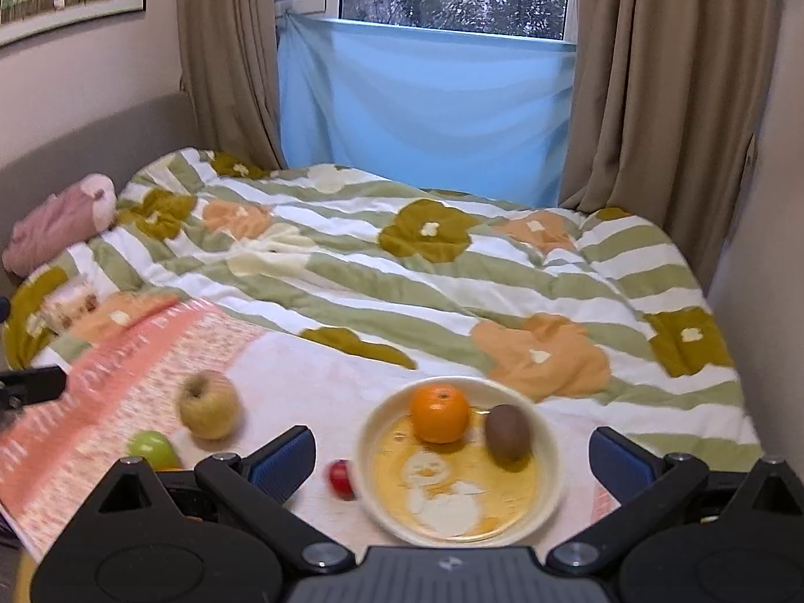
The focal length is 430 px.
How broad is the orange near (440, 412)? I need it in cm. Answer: 5.8cm
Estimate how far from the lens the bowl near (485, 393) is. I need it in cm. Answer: I'd estimate 45.5cm.
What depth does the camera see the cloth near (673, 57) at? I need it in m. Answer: Estimated at 0.907m.
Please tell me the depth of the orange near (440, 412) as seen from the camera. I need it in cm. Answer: Close to 40.4cm.
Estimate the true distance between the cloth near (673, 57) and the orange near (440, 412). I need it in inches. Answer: It comes to 46.7in.
